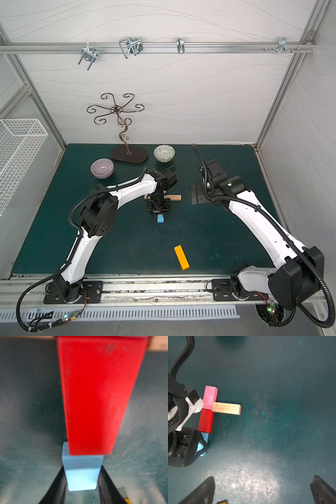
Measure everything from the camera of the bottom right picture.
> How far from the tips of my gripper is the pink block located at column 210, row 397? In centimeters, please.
About 26.6 cm.
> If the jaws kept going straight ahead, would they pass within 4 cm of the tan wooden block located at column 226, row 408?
No.
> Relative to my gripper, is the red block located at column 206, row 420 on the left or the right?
Left.
